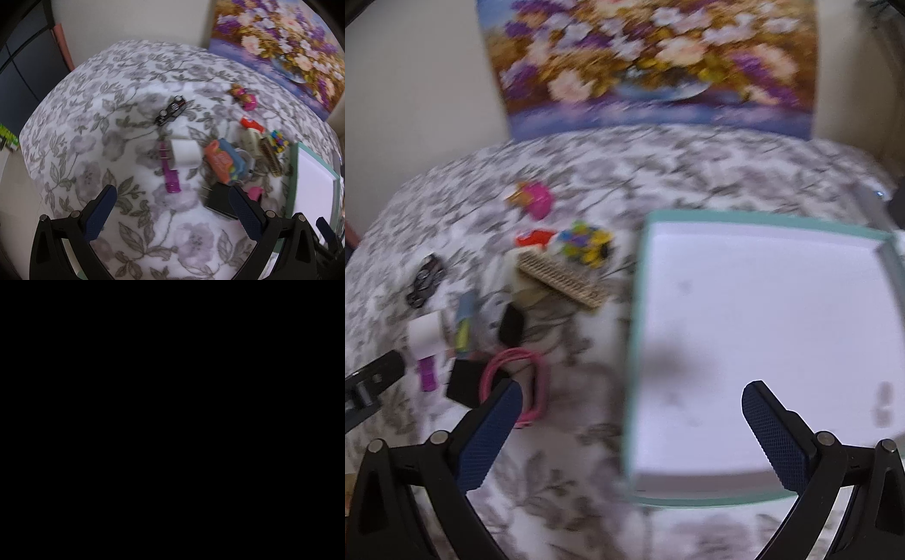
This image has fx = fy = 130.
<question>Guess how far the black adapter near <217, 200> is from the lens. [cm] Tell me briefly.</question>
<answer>Maybe 15.6cm.</answer>
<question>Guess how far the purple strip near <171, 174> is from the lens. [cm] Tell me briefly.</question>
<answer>Maybe 18.9cm.</answer>
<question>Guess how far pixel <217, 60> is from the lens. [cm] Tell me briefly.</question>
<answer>Maybe 35.9cm.</answer>
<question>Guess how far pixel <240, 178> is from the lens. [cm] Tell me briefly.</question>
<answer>Maybe 17.1cm.</answer>
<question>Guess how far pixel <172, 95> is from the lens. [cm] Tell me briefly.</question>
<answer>Maybe 27.2cm.</answer>
